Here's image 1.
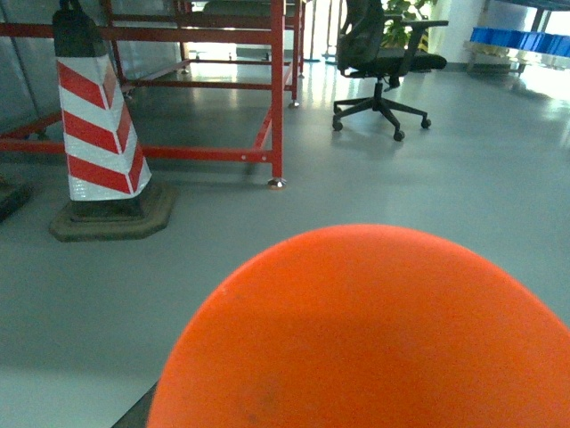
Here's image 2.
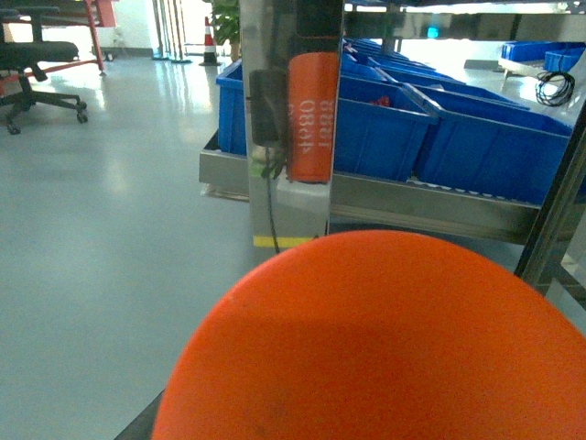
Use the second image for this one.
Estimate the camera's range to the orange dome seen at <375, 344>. 6.8 cm.
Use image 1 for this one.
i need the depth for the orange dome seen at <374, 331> 7.2 cm.
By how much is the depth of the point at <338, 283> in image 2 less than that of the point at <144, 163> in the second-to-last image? 119.5 cm.
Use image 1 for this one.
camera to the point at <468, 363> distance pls 6.8 cm.
